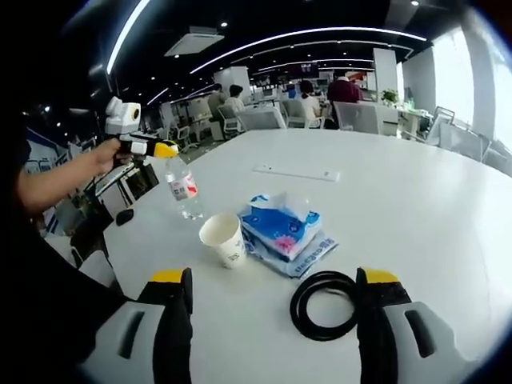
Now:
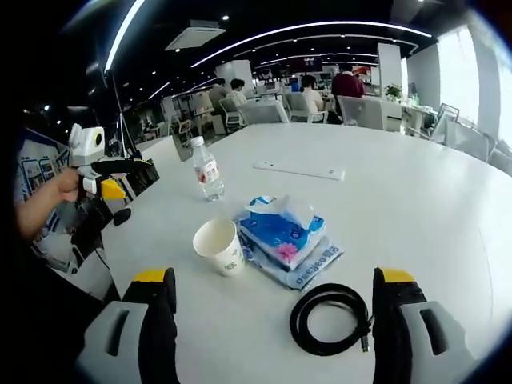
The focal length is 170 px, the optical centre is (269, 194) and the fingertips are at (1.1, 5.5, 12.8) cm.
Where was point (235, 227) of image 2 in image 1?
[238, 220]
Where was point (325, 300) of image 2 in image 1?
[322, 287]
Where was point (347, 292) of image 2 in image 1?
[343, 279]
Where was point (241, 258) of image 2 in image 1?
[243, 250]
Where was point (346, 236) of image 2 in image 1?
[340, 232]
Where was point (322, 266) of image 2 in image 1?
[318, 255]
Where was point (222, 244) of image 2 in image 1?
[227, 234]
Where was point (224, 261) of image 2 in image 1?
[228, 251]
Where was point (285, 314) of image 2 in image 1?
[285, 301]
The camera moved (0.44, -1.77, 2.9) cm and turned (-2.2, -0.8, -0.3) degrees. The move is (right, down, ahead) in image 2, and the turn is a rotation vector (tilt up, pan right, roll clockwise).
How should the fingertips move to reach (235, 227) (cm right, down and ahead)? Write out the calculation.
Match in image 1: (238, 220)
Lens distortion: small
With the camera's turn undone = (238, 220) rotated by (2.2, 0.8, 0.3) degrees = (240, 213)
Shift in y = 213 - 227 = -14 px
Pixels from centre = 213 - 194 = 19 px
Depth = (focal length * move down - pixels from centre * move ahead) / shift = (170 * (-1.77) - 19 * 2.9) / (-14) = (-300.9 - 55.1) / (-14) = -356 / (-14) = 25.4 cm
Right of the camera: about -5.3 cm
Down from the camera: about 5.1 cm
Offset = (right, down, depth) - fingertips = (-5.3, 5.1, 25.4) - (1.1, 5.5, 12.8) = (-6.4, -0.4, 12.6) cm
Would closing now pinch that exact spot? no
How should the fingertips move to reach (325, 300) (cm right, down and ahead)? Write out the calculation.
Match in image 1: (322, 287)
Lens distortion: too large to triangulate
Depth by eye: about 20.2 cm
Right of the camera: about 8.2 cm
Down from the camera: about 15.4 cm
Offset = (right, down, depth) - fingertips = (8.2, 15.4, 20.2) - (1.1, 5.5, 12.8) = (7.1, 9.9, 7.4) cm
Would closing now pinch that exact spot? no
